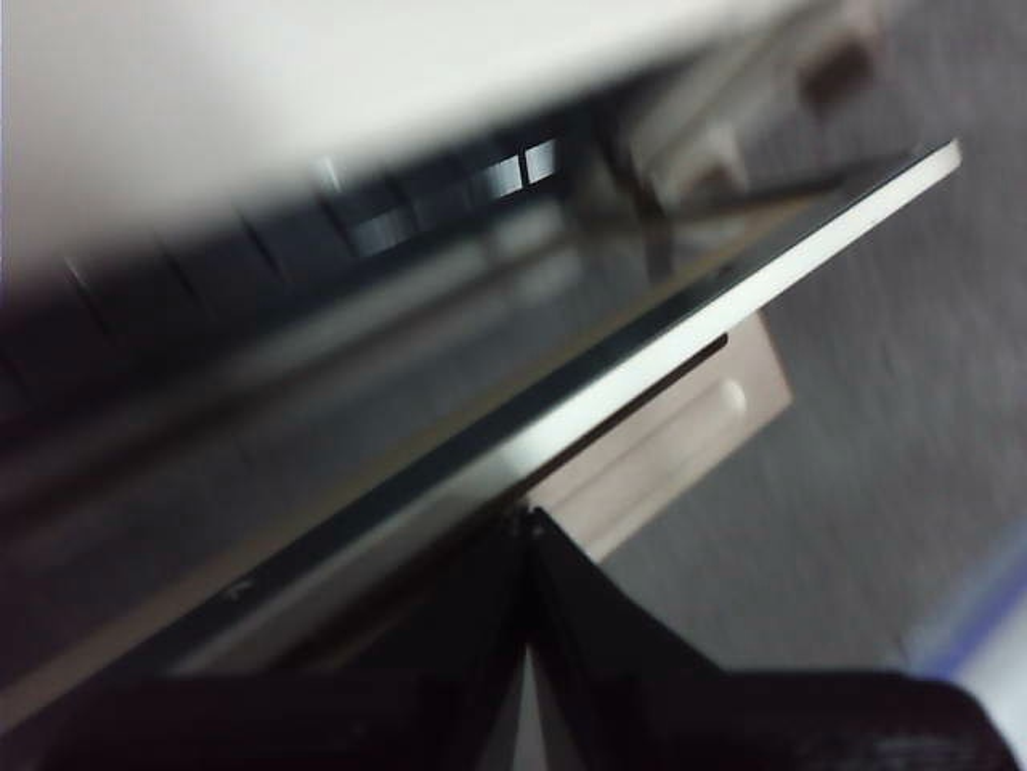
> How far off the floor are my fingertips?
About 17.9cm
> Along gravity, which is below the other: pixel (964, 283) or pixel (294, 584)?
Pixel (964, 283)
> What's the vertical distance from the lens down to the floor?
About 29.8cm
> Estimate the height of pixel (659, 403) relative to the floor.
About 17.4cm
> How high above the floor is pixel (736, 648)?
About 0.0cm
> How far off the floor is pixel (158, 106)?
About 17.6cm
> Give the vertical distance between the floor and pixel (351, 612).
About 17.8cm
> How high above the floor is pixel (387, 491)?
About 18.2cm
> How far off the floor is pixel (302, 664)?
About 17.5cm
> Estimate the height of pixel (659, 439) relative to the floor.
About 17.0cm
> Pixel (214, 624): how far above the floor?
About 18.1cm
